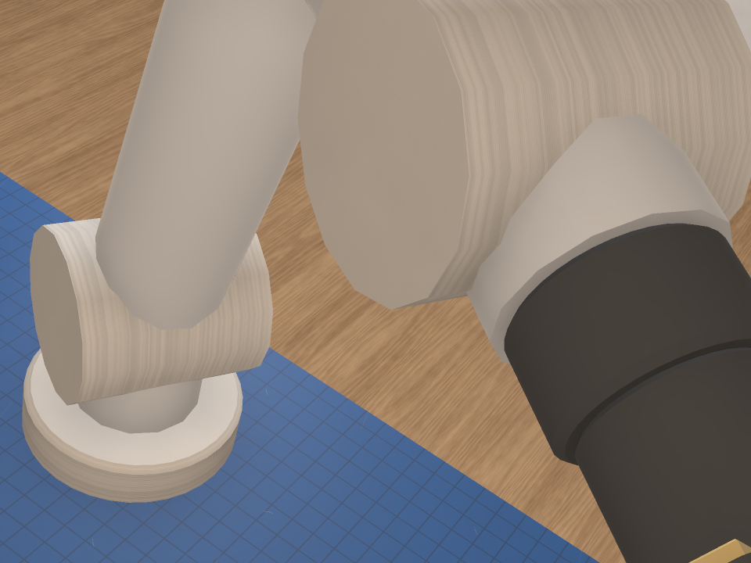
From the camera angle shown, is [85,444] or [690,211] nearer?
[690,211]

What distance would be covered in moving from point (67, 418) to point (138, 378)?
78 mm

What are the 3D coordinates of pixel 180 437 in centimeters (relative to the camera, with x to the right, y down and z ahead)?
(-12.1, 9.7, 74.8)

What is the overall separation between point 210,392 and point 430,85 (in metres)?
0.472

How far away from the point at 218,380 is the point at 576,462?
0.462 metres

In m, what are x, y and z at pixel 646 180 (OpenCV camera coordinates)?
(0.077, -0.029, 0.345)

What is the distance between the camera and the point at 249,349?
2.344ft

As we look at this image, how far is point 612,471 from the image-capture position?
0.326 meters

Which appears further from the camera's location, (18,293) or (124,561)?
(18,293)

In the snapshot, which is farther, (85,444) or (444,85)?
(85,444)

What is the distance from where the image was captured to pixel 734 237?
262.7 cm

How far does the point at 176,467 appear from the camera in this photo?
73.4cm

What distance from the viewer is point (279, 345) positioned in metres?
2.051

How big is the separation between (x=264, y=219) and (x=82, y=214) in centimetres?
33.8

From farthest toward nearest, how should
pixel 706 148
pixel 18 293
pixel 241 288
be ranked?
pixel 18 293
pixel 241 288
pixel 706 148

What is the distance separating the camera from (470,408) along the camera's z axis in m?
2.043

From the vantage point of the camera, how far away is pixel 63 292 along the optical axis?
672 mm

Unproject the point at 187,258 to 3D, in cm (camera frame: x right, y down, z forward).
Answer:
(-9.6, -1.2, 61.8)

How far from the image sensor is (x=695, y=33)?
1.247 ft

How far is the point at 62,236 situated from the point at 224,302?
0.097 metres

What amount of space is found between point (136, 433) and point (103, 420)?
2.2 cm

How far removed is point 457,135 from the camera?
1.103ft

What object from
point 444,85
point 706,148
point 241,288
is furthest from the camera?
point 241,288
